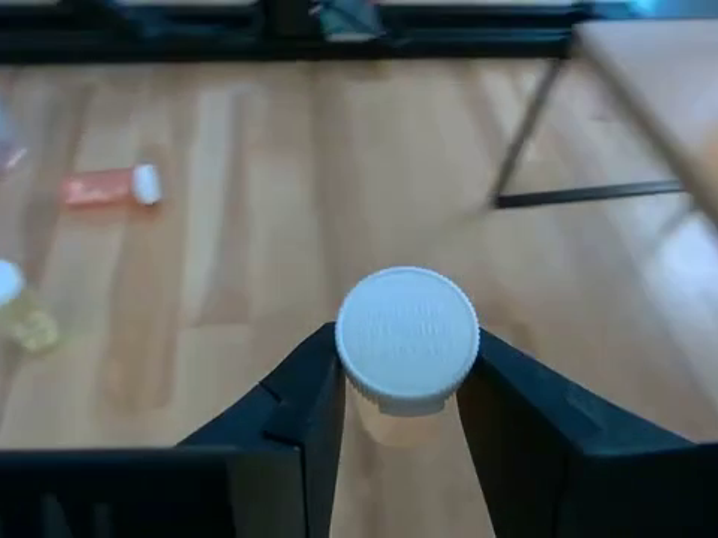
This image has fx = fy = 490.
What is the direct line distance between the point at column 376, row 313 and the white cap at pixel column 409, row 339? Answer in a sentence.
The real-world distance between the point at column 376, row 313 and the white cap at pixel column 409, row 339 is approximately 0.8 cm.
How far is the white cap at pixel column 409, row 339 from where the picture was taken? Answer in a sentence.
The estimated depth of the white cap at pixel column 409, row 339 from the camera is 8.8 cm.
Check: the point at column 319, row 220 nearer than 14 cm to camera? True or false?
false
